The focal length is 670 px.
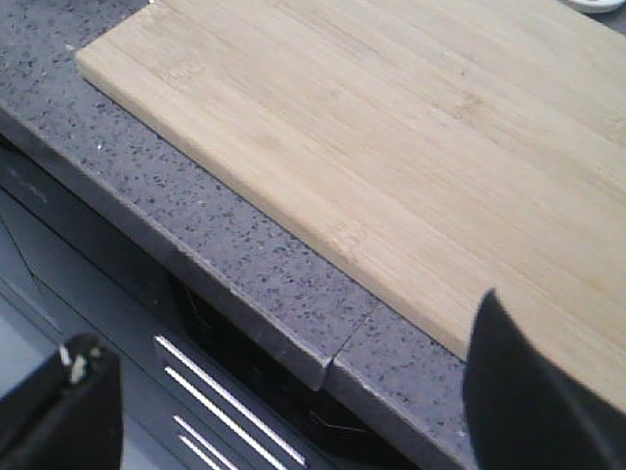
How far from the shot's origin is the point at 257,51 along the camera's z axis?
379 millimetres

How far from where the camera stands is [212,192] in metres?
0.347

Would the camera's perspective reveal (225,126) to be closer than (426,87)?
Yes

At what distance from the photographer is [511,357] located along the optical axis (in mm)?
101

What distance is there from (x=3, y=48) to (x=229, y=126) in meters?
0.150

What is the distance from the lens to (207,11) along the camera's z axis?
1.284 feet

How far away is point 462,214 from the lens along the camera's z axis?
0.337 metres

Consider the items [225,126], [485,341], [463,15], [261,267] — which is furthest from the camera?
[463,15]

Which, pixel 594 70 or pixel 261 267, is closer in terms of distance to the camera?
pixel 261 267

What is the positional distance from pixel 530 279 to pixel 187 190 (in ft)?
0.571

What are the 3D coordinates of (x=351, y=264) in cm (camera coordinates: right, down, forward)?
(1.8, 1.4, 32.1)

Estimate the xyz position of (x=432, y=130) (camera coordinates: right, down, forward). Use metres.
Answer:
(0.064, -0.057, 0.363)

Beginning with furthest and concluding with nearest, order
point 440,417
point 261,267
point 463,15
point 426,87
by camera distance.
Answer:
point 463,15, point 426,87, point 261,267, point 440,417

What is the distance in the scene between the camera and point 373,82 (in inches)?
14.79

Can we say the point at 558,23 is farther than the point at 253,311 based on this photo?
Yes

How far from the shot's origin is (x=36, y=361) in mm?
1105

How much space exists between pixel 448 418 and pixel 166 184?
0.177 metres

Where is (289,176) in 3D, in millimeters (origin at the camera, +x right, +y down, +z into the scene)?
(-12, -30, 338)

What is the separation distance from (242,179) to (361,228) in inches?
2.53

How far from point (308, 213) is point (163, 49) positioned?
5.21 inches

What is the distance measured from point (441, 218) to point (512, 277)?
0.042 metres

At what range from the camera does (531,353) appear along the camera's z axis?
10.3 centimetres

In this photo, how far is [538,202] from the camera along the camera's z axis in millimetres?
346
